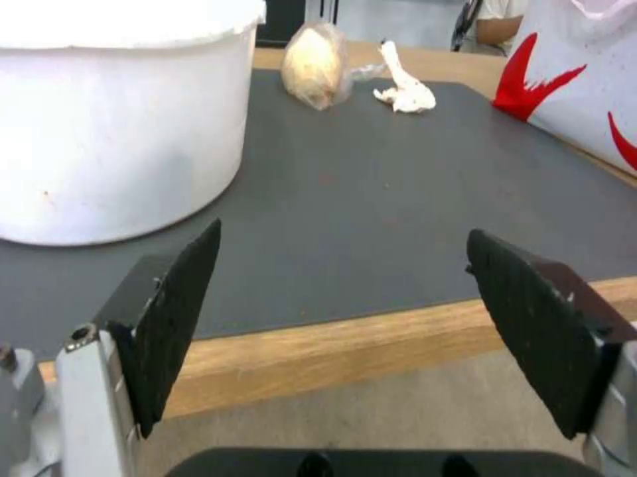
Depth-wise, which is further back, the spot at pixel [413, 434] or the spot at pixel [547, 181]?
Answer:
The spot at pixel [413, 434].
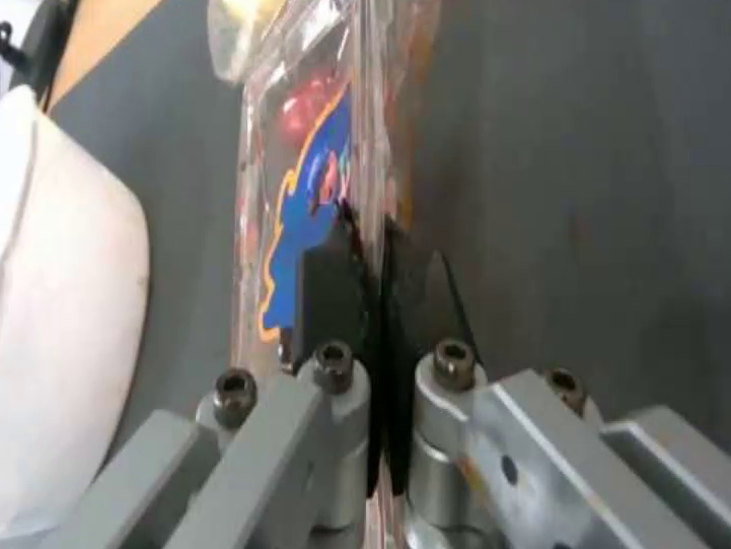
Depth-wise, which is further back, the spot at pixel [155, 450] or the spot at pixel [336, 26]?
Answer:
The spot at pixel [336, 26].
